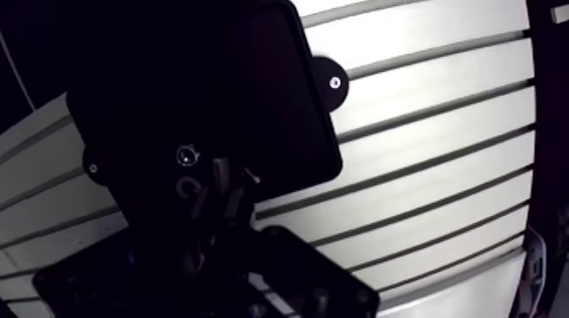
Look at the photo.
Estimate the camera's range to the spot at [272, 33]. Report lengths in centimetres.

22.3

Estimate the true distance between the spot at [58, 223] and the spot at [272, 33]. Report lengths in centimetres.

29.9

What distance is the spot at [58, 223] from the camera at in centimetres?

29.6

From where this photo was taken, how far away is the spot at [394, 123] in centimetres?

26.6

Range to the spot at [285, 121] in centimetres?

25.2

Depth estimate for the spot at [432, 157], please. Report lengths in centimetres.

28.1

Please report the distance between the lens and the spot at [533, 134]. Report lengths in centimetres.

27.1

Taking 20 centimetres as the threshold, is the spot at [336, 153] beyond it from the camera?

yes

